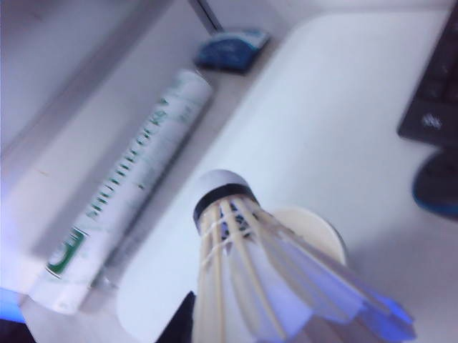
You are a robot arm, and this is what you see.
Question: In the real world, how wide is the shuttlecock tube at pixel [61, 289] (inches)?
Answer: Approximately 2.4 inches.

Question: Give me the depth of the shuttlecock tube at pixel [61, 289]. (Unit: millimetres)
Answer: Approximately 424 millimetres.

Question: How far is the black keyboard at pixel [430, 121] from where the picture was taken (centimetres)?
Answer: Approximately 27.4 centimetres.

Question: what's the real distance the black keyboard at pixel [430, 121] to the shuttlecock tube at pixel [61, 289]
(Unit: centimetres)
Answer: Approximately 45.9 centimetres.

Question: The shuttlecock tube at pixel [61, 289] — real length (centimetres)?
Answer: Approximately 39.4 centimetres.

